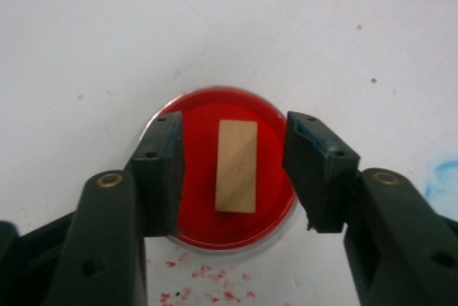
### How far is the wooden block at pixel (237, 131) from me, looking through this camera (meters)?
0.107 meters

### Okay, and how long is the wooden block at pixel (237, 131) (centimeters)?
3.5 centimeters

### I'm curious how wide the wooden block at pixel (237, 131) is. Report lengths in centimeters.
1.4 centimeters

